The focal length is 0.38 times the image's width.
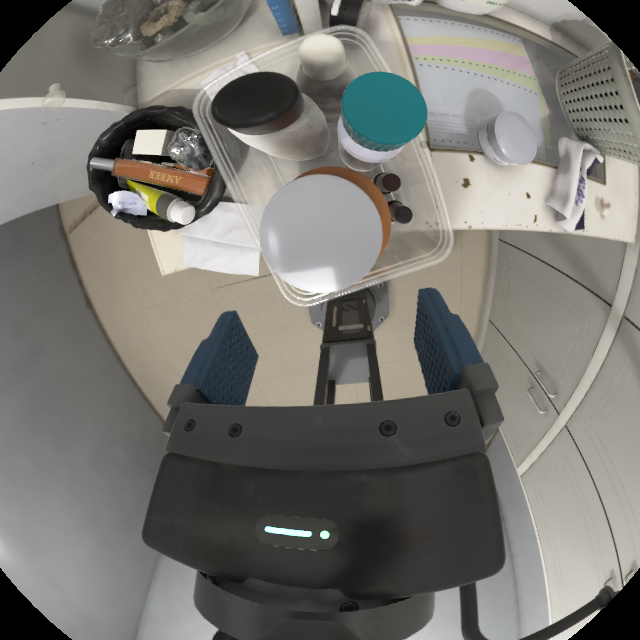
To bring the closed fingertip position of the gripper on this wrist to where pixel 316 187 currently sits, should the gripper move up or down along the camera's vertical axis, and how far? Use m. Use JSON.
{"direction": "up", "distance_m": 0.080}

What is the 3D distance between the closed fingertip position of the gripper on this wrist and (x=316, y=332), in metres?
1.13

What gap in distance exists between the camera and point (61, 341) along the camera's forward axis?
1019 millimetres

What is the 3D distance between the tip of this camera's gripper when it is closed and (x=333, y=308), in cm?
79.6

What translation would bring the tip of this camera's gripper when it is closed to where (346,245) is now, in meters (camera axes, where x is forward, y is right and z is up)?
(0.011, 0.011, 0.049)

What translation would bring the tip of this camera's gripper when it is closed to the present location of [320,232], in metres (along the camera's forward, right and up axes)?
(0.008, -0.004, 0.056)

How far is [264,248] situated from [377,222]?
0.07 meters

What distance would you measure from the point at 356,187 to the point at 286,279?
2.87 inches

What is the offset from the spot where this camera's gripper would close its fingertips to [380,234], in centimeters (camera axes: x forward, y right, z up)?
(0.5, 3.1, 5.5)

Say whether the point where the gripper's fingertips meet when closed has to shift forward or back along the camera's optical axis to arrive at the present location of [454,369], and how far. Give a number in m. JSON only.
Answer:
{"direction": "back", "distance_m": 0.058}

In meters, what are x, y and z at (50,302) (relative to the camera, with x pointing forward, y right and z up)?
(0.936, -1.868, 0.121)

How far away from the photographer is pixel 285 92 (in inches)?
3.05

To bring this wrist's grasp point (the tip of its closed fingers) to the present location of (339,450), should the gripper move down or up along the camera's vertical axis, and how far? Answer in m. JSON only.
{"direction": "down", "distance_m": 0.029}

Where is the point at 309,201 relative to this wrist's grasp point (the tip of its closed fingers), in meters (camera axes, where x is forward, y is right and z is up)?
(-0.001, -0.011, 0.072)

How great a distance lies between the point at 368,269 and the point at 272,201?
72 millimetres

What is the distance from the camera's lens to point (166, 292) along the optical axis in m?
1.21

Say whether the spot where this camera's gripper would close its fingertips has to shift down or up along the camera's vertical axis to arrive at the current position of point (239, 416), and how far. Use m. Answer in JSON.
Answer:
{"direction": "down", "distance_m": 0.026}

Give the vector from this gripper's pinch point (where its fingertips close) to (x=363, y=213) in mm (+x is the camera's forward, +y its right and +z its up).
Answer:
(0, 21, 66)

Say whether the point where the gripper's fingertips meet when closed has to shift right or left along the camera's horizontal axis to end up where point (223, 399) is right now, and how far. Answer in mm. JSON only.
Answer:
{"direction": "left", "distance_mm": 49}

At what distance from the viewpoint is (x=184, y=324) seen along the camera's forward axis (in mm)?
1313
